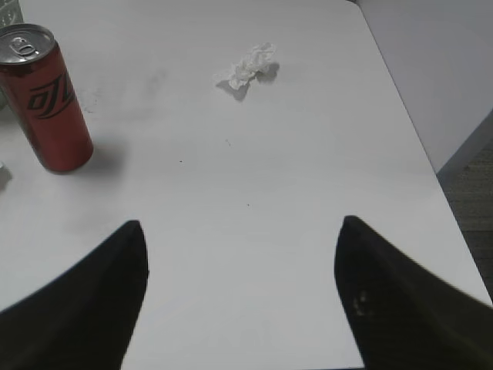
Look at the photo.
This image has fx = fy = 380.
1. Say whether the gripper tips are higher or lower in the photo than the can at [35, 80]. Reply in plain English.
The gripper tips are lower in the photo.
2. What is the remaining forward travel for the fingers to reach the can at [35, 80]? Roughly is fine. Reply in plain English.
I'd say 20cm.
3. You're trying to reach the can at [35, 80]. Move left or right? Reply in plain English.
Left for the can at [35, 80].
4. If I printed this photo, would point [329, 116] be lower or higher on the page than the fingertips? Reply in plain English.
Point [329, 116] is higher in the photo.
